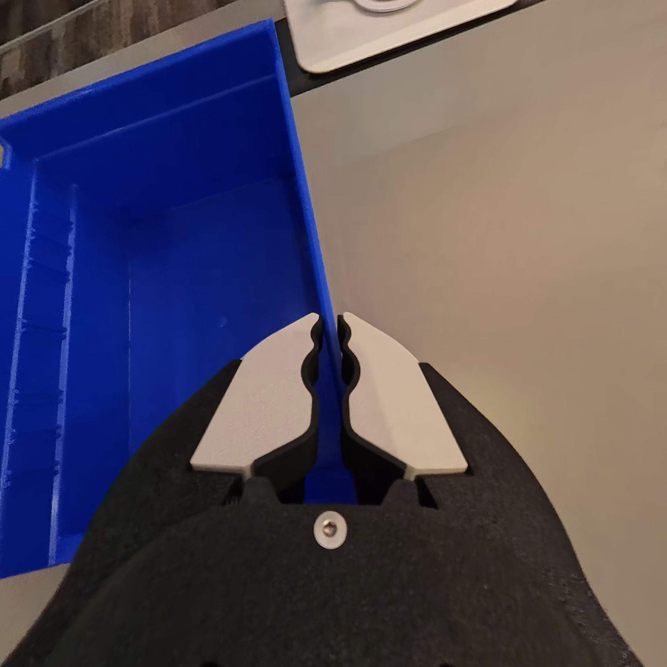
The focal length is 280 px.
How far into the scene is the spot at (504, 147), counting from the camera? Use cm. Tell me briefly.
In camera coordinates, the spot at (504, 147) has a depth of 23.5 centimeters.
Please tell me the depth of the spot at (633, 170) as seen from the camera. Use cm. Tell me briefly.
From the viewpoint of this photo, the spot at (633, 170) is 21.2 centimeters away.
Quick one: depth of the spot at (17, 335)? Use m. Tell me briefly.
The camera sees the spot at (17, 335) at a depth of 0.176 meters.
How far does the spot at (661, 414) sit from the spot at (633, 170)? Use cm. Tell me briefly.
The distance separating the spot at (633, 170) and the spot at (661, 414) is roughly 17.9 centimeters.
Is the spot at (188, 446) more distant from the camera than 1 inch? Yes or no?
Yes.
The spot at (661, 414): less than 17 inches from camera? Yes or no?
Yes.
